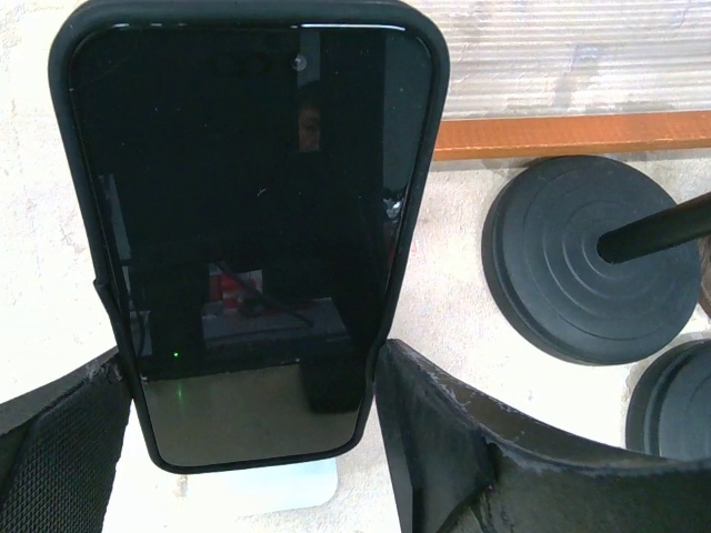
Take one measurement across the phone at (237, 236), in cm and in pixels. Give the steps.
Real size ≈ 7.5 cm
Opposite edges: (88, 236), (410, 236)
Apparent size = 410 − 88 = 322 px
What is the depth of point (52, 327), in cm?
22.5
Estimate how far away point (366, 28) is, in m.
0.09
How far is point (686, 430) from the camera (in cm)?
22.2
